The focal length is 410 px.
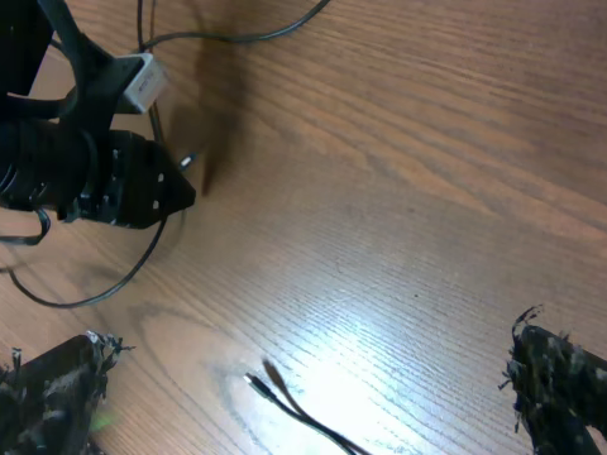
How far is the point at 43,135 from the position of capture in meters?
0.246

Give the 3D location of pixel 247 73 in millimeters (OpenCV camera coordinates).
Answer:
(-51, -140, 372)

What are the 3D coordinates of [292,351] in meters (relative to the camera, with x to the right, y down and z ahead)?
(-0.009, 0.104, 0.343)

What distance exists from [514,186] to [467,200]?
3.1 centimetres

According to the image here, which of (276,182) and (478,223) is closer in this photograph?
(478,223)

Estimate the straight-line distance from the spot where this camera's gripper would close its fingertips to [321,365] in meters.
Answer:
0.250

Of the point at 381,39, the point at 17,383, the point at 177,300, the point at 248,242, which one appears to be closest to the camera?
the point at 17,383

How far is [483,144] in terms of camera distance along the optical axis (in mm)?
290

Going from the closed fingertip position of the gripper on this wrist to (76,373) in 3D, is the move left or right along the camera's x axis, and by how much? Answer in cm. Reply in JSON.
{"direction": "left", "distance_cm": 4.6}

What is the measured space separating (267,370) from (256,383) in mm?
14

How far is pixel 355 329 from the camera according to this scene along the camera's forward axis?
0.322 meters

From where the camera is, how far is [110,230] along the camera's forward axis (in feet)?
1.424

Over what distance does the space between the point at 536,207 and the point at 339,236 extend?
0.459ft

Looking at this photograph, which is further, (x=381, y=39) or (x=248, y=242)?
(x=248, y=242)

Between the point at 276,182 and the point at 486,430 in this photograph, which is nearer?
the point at 486,430

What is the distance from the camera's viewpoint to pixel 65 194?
0.867ft

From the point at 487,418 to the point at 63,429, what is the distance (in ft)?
0.917

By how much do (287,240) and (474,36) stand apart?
209 mm

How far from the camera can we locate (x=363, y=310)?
0.319 m

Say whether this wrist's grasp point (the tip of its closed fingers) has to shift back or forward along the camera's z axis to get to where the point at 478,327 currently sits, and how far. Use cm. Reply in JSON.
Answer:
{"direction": "forward", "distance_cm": 19.1}

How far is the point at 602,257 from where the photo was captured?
259 mm

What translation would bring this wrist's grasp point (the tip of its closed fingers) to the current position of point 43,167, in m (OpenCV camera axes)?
(-0.156, -0.071, 0.150)

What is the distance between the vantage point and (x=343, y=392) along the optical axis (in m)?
0.323

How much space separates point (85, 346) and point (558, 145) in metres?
0.293

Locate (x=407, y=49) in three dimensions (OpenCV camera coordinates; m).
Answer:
(0.080, -0.136, 0.314)

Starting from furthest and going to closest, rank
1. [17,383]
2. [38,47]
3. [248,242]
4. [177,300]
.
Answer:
1. [177,300]
2. [248,242]
3. [38,47]
4. [17,383]

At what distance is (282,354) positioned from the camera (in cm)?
34.6
